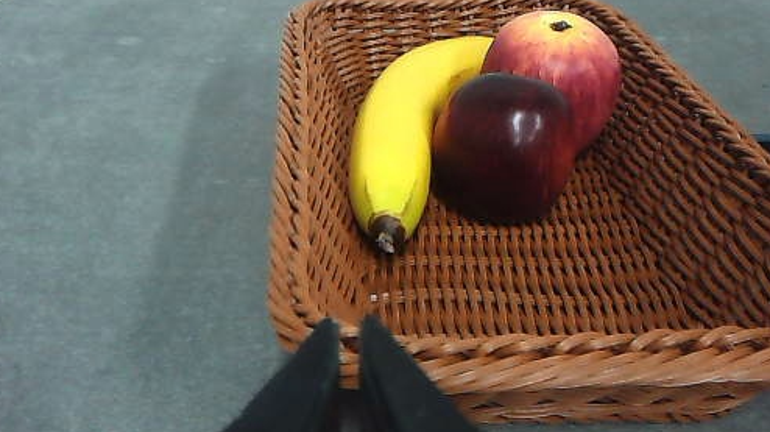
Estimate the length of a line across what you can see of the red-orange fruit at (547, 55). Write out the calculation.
Actual size ~ 6.7 cm
Edges: (510, 20), (610, 113)
Size in the image = sqrt((610 - 510)**2 + (113 - 20)**2) = 137 px
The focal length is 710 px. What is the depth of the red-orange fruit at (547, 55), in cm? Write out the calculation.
Depth = focal length * actual size / size in the image = 710 * 6.7 / 137 = 34.7 cm
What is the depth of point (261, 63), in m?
0.500
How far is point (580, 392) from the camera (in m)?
0.225
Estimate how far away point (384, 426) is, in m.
0.090
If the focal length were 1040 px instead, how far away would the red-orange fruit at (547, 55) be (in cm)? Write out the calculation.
Depth = focal length * actual size / size in the image = 1040 * 6.7 / 137 = 50.9 cm
